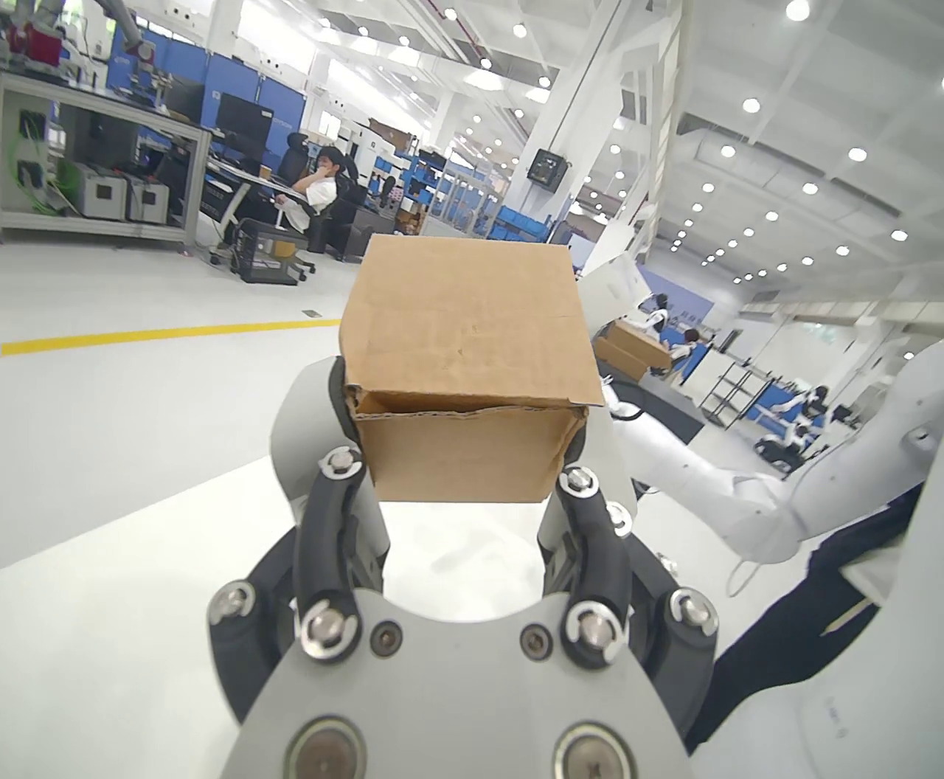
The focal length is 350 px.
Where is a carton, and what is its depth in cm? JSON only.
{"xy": [468, 355], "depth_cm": 10.4}
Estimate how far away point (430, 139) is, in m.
7.507
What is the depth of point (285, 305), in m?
2.704
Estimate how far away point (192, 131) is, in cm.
226.4
